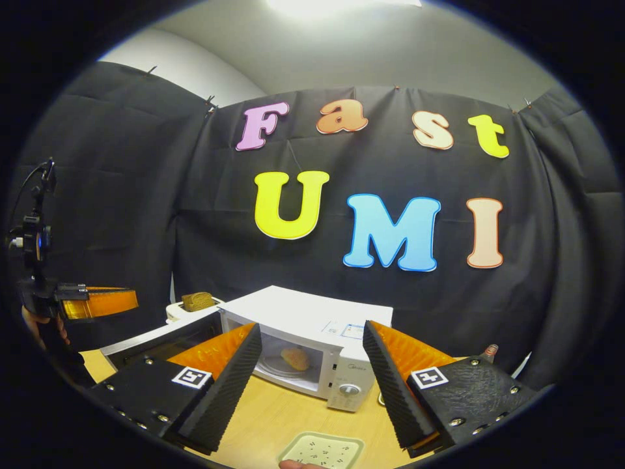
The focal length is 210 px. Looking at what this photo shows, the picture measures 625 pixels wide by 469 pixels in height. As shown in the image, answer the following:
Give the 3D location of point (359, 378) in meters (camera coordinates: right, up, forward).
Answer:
(0.083, -0.288, 0.279)

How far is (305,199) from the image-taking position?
77.7 centimetres

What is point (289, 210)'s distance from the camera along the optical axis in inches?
31.72

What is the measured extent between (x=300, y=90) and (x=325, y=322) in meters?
1.162

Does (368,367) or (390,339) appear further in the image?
(368,367)

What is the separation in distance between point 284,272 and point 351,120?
767 mm

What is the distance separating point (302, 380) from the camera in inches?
15.59

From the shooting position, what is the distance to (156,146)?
33.93 inches

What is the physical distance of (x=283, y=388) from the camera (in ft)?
1.312

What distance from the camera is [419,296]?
617 mm

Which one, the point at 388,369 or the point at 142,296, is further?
the point at 142,296

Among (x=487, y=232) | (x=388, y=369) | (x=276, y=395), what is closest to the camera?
(x=388, y=369)

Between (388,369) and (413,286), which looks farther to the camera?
(413,286)

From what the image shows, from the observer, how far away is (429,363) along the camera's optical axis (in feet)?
0.252

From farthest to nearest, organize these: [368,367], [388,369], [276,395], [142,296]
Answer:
[142,296] → [276,395] → [368,367] → [388,369]

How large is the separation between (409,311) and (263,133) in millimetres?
1074

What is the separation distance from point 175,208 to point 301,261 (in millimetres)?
742

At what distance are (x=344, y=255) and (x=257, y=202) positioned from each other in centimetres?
43.6

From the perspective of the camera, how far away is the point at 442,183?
617 millimetres

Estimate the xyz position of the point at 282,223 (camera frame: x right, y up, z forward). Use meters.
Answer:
(-0.117, 0.047, 0.799)

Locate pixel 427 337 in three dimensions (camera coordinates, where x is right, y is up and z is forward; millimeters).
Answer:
(417, -421, 582)

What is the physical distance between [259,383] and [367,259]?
0.566m

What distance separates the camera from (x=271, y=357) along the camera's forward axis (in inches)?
19.22
